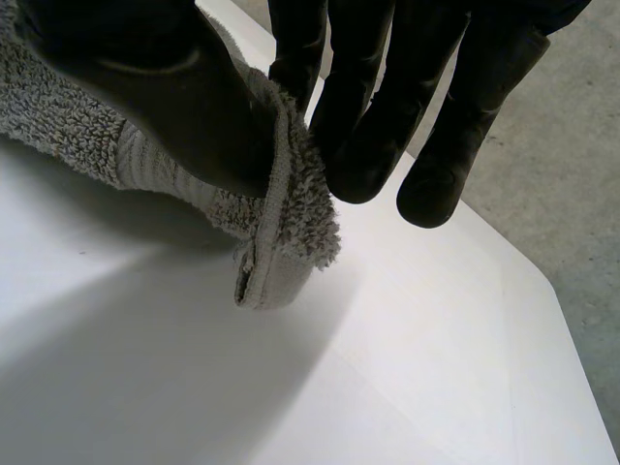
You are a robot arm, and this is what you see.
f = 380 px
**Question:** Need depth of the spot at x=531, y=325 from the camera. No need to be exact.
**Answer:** 42 cm

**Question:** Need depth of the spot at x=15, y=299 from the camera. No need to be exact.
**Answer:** 13 cm

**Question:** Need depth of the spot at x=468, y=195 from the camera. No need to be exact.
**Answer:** 67 cm

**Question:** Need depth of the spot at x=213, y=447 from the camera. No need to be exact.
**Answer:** 14 cm

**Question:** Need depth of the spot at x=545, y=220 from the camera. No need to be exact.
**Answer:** 63 cm

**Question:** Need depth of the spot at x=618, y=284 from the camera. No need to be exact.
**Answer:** 62 cm

